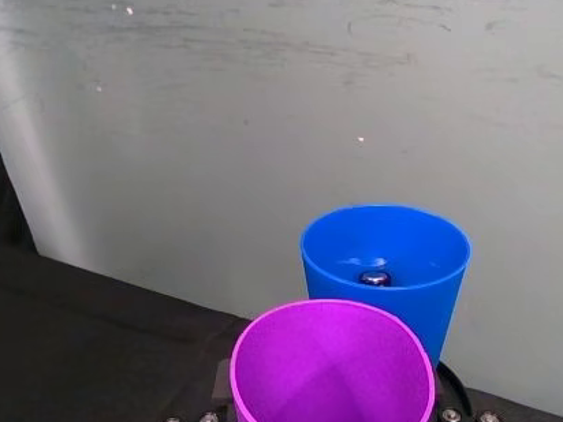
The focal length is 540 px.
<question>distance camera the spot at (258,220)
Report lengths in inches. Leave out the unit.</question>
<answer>31.0</answer>
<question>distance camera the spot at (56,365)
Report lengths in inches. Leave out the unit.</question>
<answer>15.8</answer>
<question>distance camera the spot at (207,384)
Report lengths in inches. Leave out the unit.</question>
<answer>14.8</answer>
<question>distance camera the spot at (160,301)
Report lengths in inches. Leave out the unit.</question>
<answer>18.1</answer>
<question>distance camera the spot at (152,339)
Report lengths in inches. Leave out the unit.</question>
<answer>16.5</answer>
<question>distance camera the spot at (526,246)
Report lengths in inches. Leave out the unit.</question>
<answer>24.3</answer>
